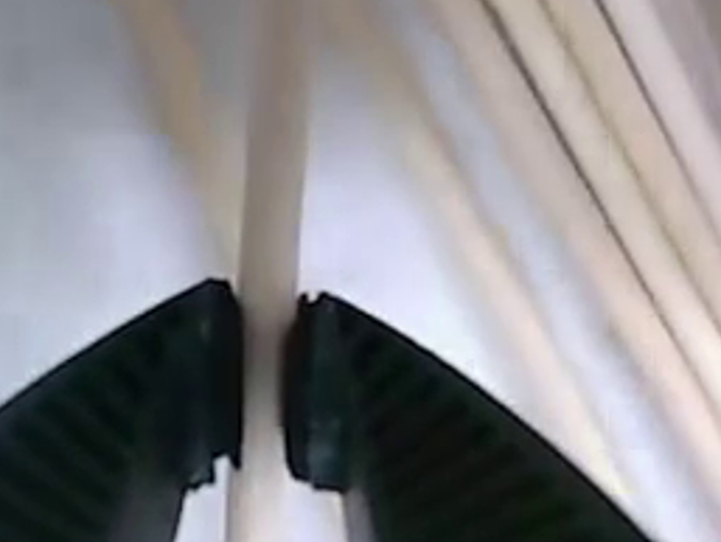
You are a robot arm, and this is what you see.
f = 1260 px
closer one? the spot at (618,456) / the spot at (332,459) spot at (332,459)
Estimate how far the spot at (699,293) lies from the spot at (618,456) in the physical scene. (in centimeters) 2.4
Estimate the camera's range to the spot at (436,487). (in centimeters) 10.6
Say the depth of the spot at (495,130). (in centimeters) 15.7
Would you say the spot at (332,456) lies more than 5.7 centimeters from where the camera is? Yes.
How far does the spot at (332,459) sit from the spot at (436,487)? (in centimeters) 1.7
